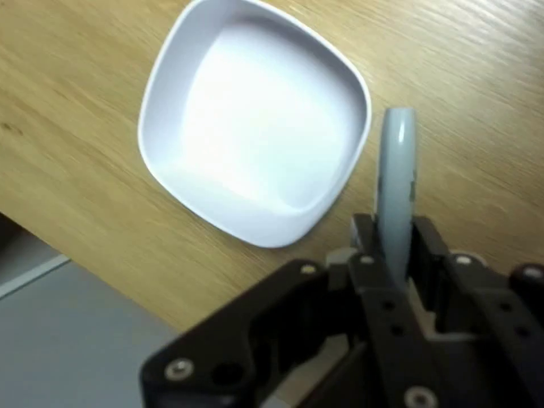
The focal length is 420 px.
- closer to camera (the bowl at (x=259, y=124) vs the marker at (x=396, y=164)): The marker
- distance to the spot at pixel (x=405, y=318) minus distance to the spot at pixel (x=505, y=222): -0.247 metres
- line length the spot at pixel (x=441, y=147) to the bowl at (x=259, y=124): 0.163 metres
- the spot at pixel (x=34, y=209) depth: 0.510 metres
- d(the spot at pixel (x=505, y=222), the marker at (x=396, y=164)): 0.246 metres
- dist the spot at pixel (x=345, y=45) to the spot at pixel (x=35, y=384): 0.770 metres
